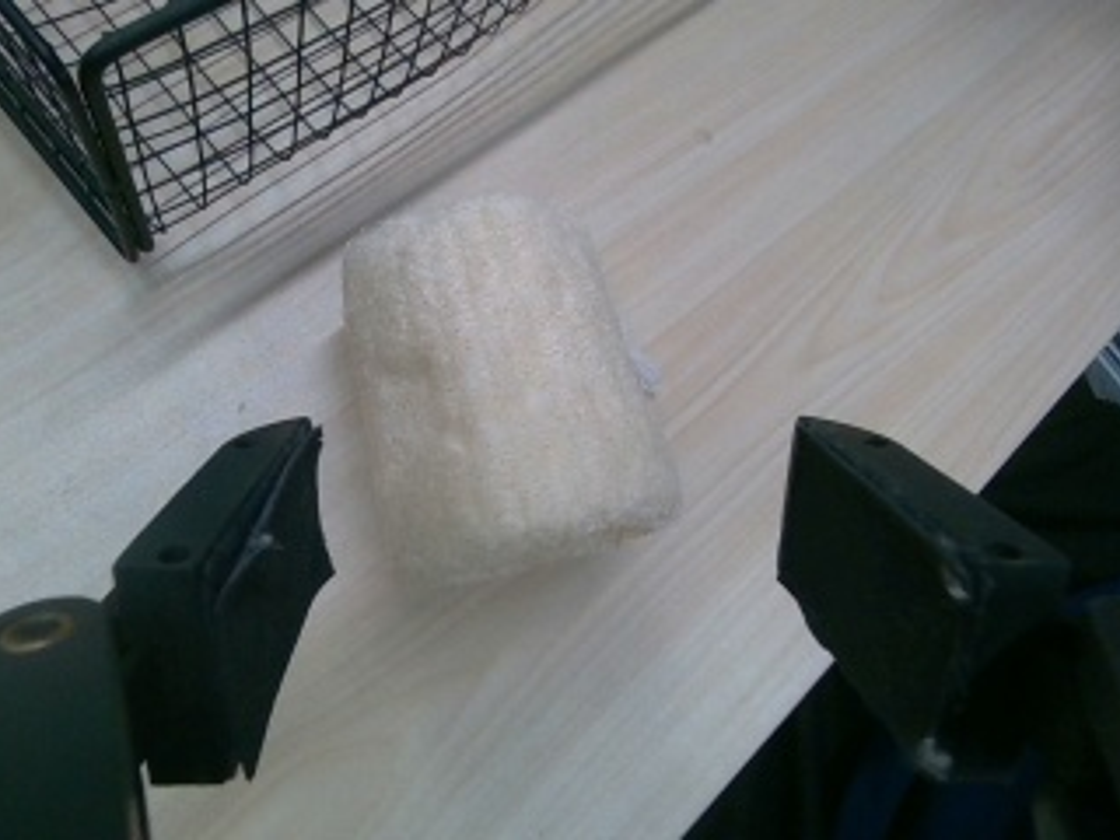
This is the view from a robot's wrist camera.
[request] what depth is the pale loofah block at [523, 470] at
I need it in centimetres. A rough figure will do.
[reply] 14 centimetres.
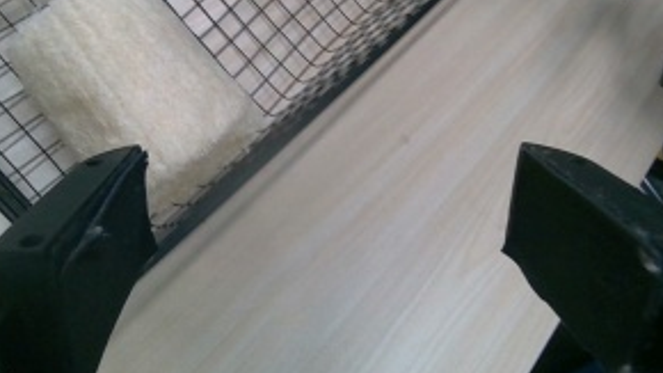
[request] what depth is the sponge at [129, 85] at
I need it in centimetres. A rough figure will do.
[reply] 16 centimetres.
